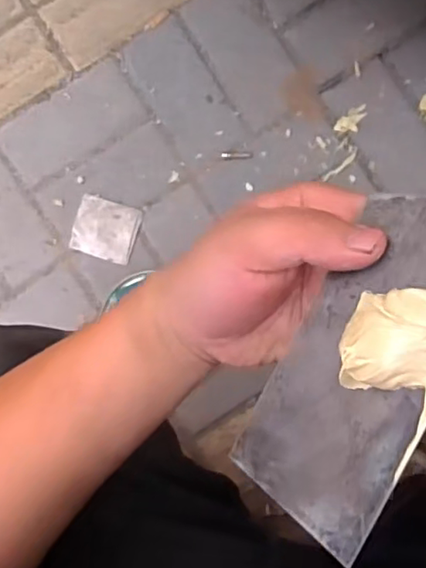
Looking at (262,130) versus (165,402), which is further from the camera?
(262,130)

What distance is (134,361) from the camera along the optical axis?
0.32 metres

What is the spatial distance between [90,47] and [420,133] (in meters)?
0.45

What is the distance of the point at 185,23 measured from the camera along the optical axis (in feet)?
2.68

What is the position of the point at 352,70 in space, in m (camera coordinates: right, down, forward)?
(0.184, -0.280, 0.799)

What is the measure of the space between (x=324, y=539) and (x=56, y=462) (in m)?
0.17

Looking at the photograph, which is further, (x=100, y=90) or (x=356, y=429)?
(x=100, y=90)

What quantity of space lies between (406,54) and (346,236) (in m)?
0.65

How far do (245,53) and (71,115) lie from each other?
0.804 ft

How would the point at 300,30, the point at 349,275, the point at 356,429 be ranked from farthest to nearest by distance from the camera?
the point at 300,30, the point at 349,275, the point at 356,429

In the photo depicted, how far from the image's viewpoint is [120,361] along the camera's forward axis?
0.32m

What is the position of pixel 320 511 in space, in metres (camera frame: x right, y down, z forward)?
(0.039, 0.083, 0.220)

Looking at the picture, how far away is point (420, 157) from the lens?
791 mm

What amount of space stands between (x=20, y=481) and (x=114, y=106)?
1.994ft

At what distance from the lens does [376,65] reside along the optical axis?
797 millimetres

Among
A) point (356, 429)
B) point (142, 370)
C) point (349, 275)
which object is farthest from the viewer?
point (142, 370)

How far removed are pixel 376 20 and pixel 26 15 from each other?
0.46 m

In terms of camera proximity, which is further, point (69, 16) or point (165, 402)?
point (69, 16)

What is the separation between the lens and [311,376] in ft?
0.81

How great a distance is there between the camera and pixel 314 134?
804 mm

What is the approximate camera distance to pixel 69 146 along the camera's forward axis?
2.733 ft

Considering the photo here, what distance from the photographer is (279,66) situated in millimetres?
811

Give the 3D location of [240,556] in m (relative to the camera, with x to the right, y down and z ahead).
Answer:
(0.019, 0.192, 0.431)
